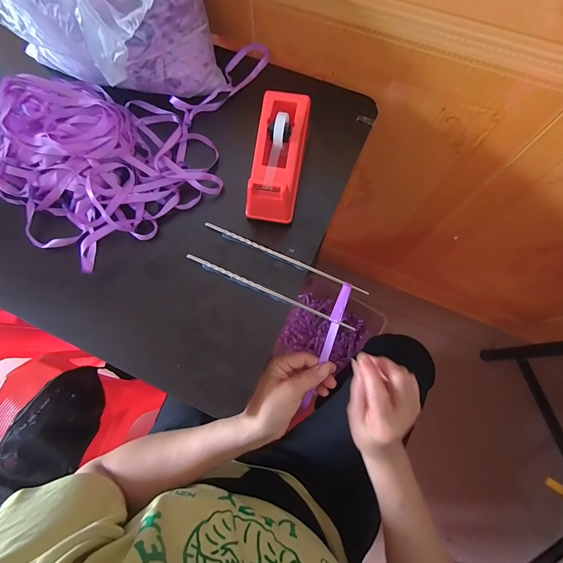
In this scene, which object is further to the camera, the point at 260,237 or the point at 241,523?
the point at 260,237

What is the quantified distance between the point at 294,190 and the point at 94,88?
36.9 cm

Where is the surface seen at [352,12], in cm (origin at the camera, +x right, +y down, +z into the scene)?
(9.8, -36.8, 41.0)

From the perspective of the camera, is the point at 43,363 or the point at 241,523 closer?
the point at 241,523

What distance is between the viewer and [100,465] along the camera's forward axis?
1.175ft

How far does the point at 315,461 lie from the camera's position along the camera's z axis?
0.47 meters

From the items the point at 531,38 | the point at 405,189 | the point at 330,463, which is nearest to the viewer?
the point at 531,38

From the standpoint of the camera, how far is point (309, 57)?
1.558 ft

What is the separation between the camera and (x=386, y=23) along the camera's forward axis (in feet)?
1.32

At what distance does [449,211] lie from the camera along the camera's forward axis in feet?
2.14

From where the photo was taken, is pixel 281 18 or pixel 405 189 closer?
pixel 281 18

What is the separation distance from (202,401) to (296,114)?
13.87 inches

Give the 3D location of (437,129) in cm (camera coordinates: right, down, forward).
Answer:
(25.5, -24.9, 48.9)

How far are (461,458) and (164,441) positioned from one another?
116.6cm

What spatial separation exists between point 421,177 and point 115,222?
1.814 ft

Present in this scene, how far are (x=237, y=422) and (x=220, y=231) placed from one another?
0.773 feet

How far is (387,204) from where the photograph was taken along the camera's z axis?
2.371ft

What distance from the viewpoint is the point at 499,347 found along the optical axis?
3.366ft

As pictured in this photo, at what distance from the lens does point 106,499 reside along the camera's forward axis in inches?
11.80

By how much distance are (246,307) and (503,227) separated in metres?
0.60

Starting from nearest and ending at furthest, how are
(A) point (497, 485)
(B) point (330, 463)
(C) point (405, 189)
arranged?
1. (B) point (330, 463)
2. (C) point (405, 189)
3. (A) point (497, 485)

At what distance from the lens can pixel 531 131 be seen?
43.8 cm

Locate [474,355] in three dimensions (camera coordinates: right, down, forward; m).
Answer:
(0.713, 0.272, 1.102)
